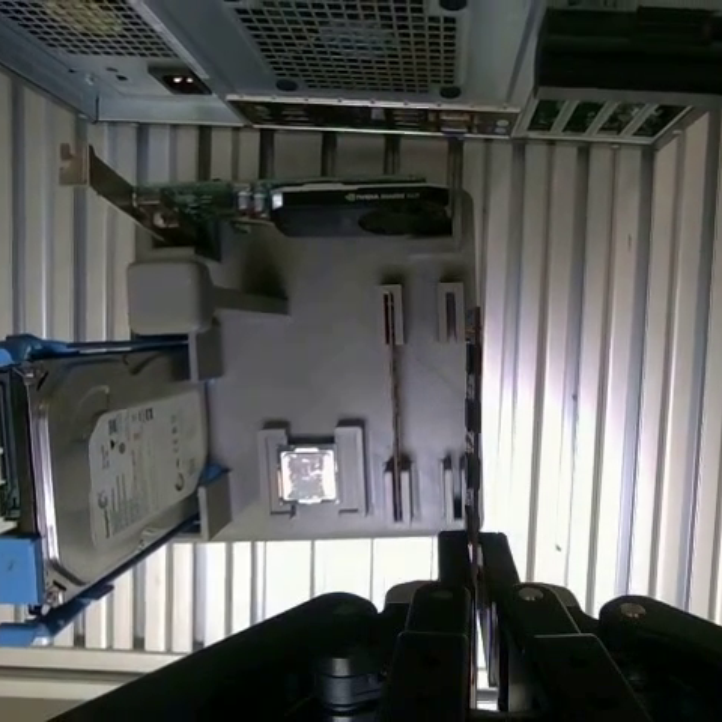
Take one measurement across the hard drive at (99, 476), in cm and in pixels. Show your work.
Real span ≈ 9.9 cm
Edges: (96, 354), (103, 578)
Span in pixels = sqrt((103 - 96)^2 + (578 - 354)^2) = 224 px
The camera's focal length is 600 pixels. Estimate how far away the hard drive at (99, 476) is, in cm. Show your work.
Depth = focal length * real span / span in pixels = 600 * 9.9 / 224 = 26.5 cm
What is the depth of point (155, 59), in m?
0.300
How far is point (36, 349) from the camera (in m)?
0.230
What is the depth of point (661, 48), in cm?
21.8
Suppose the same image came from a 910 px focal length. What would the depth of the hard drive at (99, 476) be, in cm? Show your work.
Depth = focal length * real span / span in pixels = 910 * 9.9 / 224 = 40.2 cm
